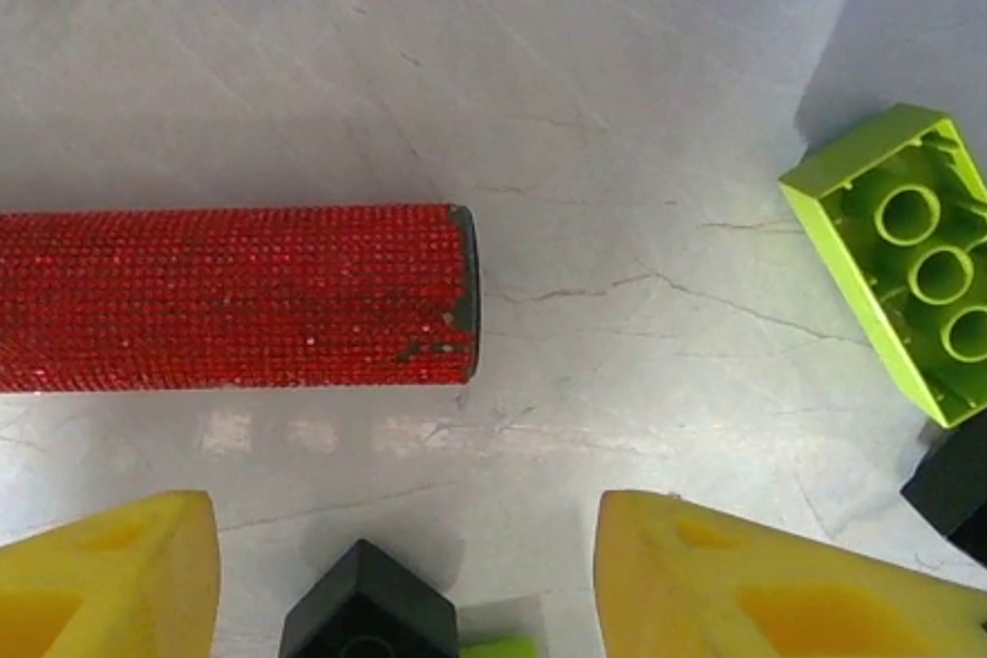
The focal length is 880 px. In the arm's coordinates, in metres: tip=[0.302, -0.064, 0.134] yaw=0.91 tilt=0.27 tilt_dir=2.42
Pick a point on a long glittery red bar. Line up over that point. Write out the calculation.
Long glittery red bar: pixel (305, 294)
Spot straight below the gripper: (397, 311)
Error right in the picture ≈ -0.017 m
Error up in the picture ≈ 0.003 m
Picture right, in the arm's axes = (cos(yaw), sin(yaw)) = (cos(0.91), sin(0.91)) = (0.614, 0.790)
Picture up, in the arm's axes = (-sin(yaw), cos(yaw)) = (-0.790, 0.614)
Move = error right · picture right + error up · picture up = -0.017 · (0.614, 0.790) + 0.003 · (-0.790, 0.614) = (-0.013, -0.012) m
Goal = tip + move = (0.302, -0.064) + (-0.013, -0.012) = (0.289, -0.076) m
Distance to move = √((-0.013)² + (-0.012)²) = 0.018 m
Lined up to begin with (within 0.02 m)? 0.018 < 0.02, so yes
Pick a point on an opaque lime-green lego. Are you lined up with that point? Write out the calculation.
Opaque lime-green lego: pixel (896, 209)
Spot straight below the gripper: (397, 311)
Error right in the picture ≈ 0.107 m
Error up in the picture ≈ 0.015 m
Picture right, in the arm's axes = (cos(yaw), sin(yaw)) = (cos(0.91), sin(0.91)) = (0.614, 0.790)
Picture up, in the arm's axes = (-sin(yaw), cos(yaw)) = (-0.790, 0.614)
Move = error right · picture right + error up · picture up = 0.107 · (0.614, 0.790) + 0.015 · (-0.790, 0.614) = (0.054, 0.094) m
Goal = tip + move = (0.302, -0.064) + (0.054, 0.094) = (0.356, 0.030) m
Distance to move = √(0.054² + 0.094²) = 0.108 m
Lined up (within 0.02 m)? 0.108 ≥ 0.02, so no
